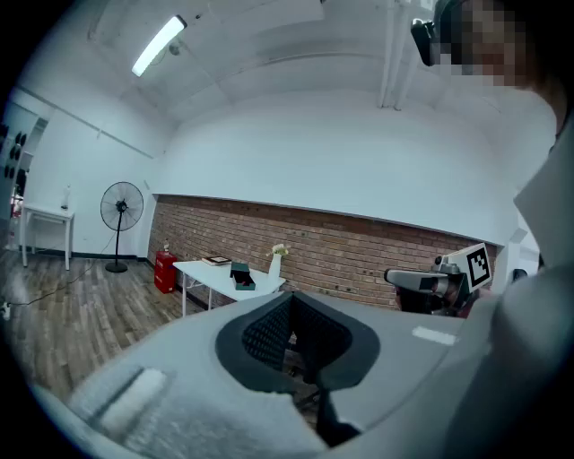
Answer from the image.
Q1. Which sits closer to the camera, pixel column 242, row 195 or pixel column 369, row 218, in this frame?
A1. Pixel column 369, row 218

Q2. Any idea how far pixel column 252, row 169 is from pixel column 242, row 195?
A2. 0.30 metres

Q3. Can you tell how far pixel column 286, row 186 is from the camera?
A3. 1.22 metres

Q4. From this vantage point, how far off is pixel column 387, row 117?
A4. 1.04 metres

